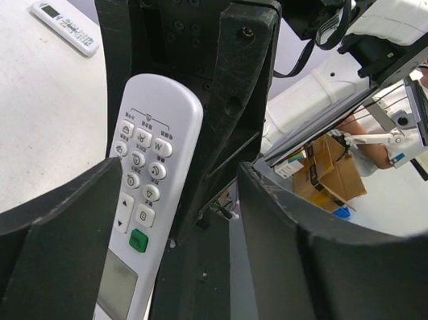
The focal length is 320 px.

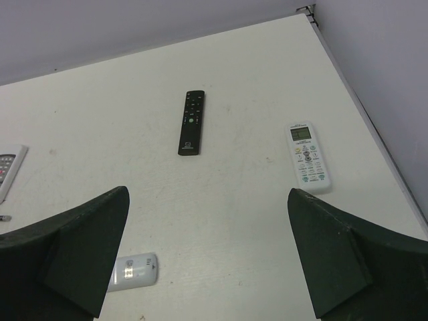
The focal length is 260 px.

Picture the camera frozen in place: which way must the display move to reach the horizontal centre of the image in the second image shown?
left
